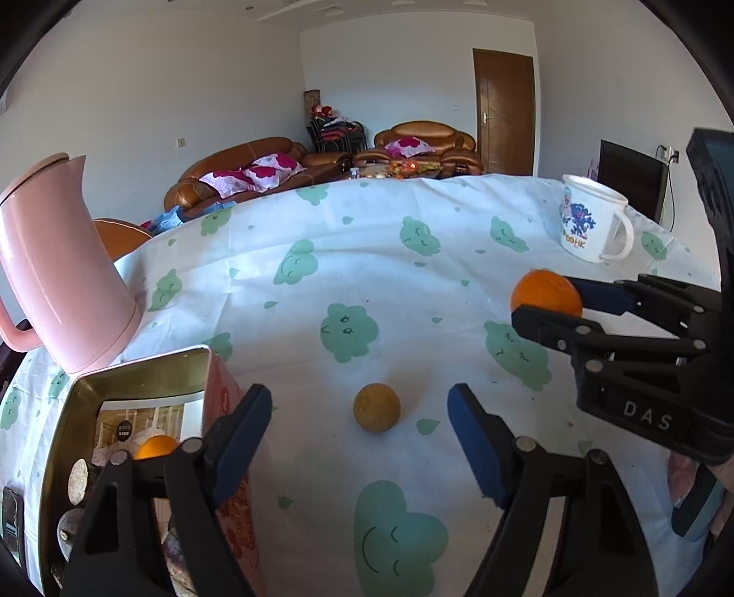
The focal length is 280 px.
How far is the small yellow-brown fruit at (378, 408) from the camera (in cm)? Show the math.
Real span: about 2.6 cm
Edges: (353, 408), (401, 408)
Apparent span = 401 - 353 = 48 px
Distance = focal length * real span / apparent span = 280 * 2.6 / 48 = 15.2 cm
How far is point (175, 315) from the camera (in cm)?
25.2
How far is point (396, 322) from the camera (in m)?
0.217
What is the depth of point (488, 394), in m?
0.157
